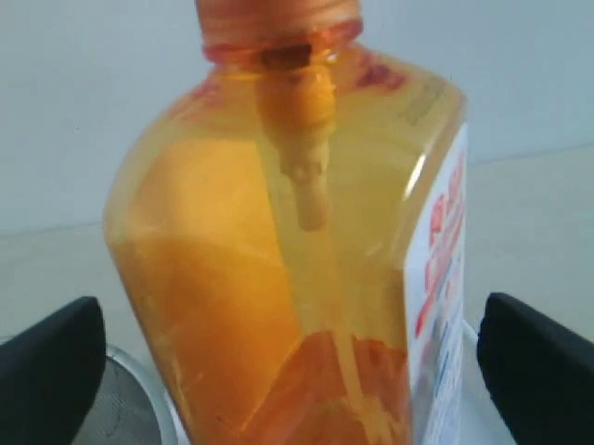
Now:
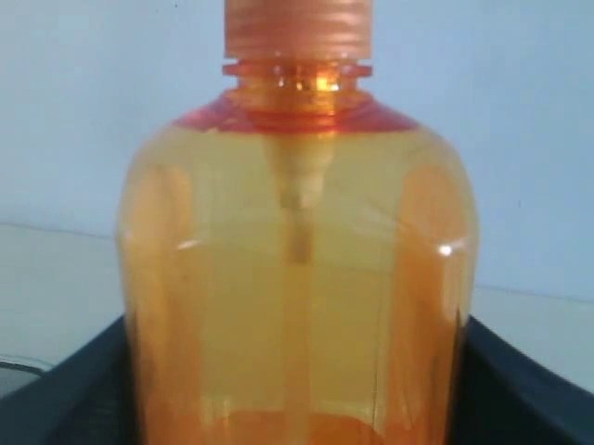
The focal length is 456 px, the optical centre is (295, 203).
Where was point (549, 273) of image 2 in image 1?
[492, 139]
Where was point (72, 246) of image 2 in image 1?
[26, 247]
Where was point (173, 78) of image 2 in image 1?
[78, 39]
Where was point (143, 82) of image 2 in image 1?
[47, 51]
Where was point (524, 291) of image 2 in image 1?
[474, 164]
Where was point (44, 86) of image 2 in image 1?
out of view
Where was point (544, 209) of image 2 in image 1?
[474, 79]
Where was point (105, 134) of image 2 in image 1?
[23, 120]
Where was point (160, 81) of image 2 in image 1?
[65, 46]
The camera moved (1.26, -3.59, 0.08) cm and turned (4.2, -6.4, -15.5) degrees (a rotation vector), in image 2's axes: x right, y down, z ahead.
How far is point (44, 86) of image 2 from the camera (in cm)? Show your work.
Same point in image 1: out of view, so can't triangulate
Estimated depth ≈ 47.6 cm
